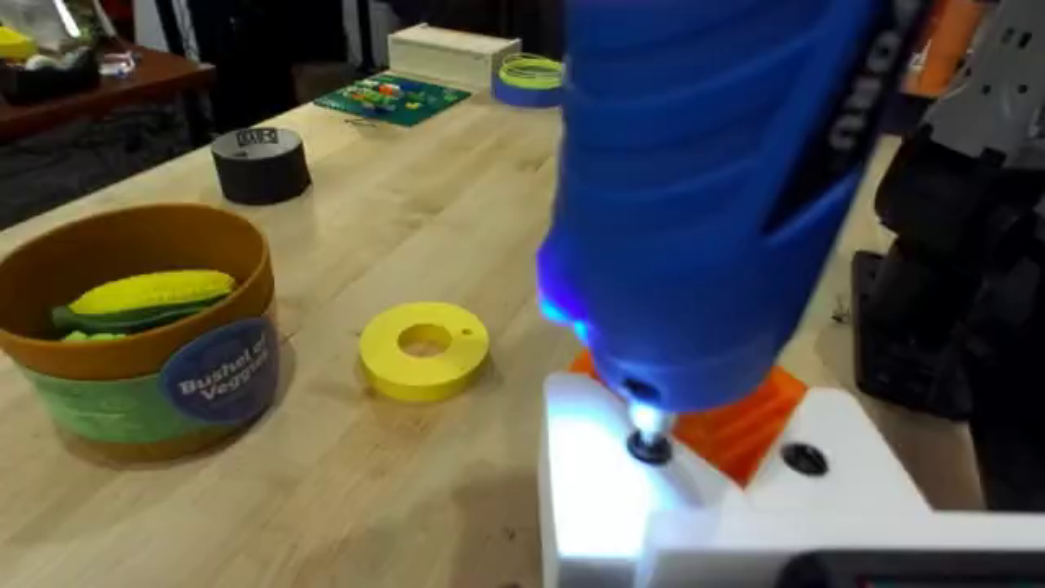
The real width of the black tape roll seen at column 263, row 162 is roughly 85 mm.
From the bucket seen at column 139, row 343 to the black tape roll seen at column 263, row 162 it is 329 mm.
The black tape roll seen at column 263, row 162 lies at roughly 563 mm from the camera.
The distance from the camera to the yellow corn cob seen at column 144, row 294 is 344 mm.
